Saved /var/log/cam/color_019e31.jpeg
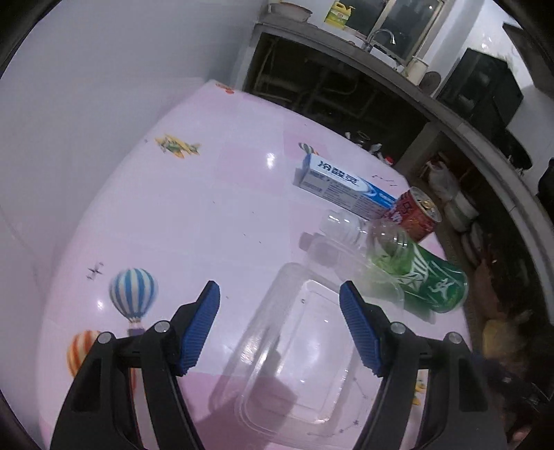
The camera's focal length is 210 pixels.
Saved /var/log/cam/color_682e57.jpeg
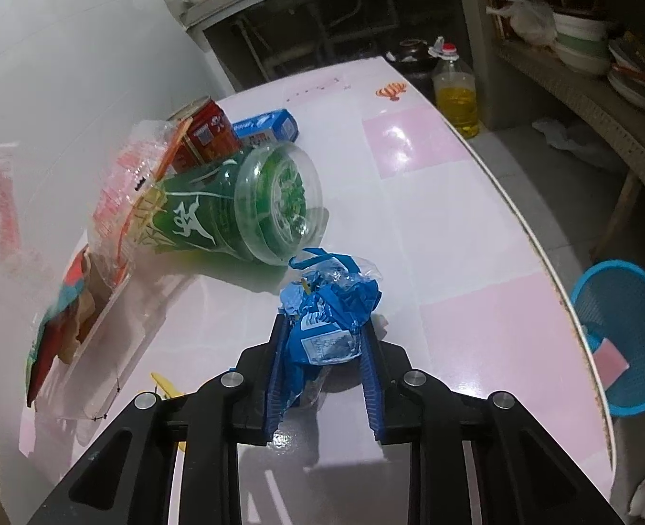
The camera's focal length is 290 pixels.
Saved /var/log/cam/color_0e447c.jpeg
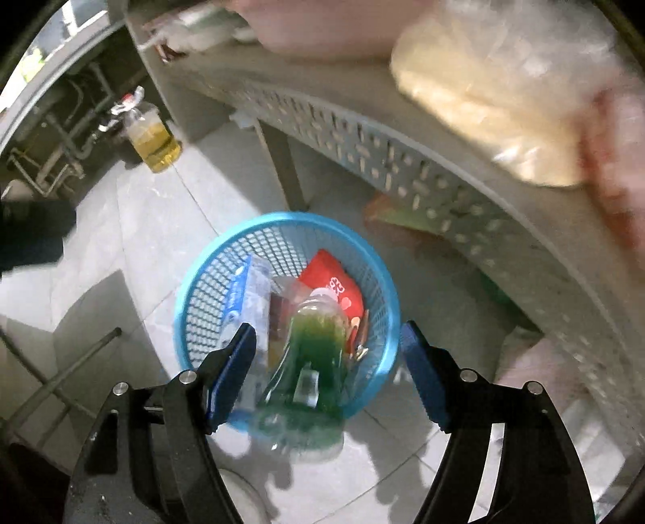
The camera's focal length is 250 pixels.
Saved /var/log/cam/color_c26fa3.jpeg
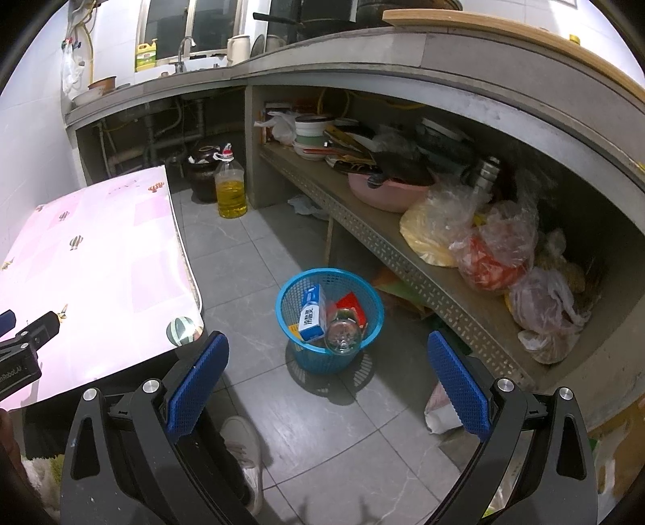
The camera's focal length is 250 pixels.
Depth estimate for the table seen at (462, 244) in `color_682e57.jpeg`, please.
6.0in or so.
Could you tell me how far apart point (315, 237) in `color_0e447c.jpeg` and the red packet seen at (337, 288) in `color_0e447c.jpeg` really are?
Close to 3.2in.
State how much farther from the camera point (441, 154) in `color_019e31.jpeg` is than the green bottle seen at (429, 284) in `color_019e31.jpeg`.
Roughly 24.5in farther from the camera.
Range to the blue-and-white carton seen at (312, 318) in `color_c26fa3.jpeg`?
It's about 19.9in away.
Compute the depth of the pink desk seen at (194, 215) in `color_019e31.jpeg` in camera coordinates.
I'd say 8.2in.
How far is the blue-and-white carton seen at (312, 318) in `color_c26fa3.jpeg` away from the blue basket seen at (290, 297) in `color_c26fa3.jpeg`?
Estimated: 5.6in.
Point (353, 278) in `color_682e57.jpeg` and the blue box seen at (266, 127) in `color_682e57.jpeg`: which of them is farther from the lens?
The blue box seen at (266, 127) in `color_682e57.jpeg`, I'd say.
